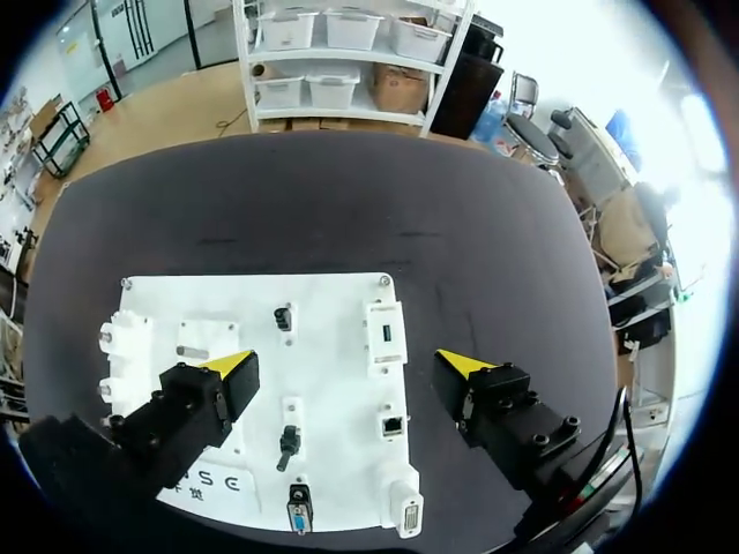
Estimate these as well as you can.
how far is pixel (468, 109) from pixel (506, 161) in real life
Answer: approximately 120.7cm
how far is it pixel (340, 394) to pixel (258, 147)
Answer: approximately 31.0cm
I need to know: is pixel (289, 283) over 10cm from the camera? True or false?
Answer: true
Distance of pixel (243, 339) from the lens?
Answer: approximately 18.5cm
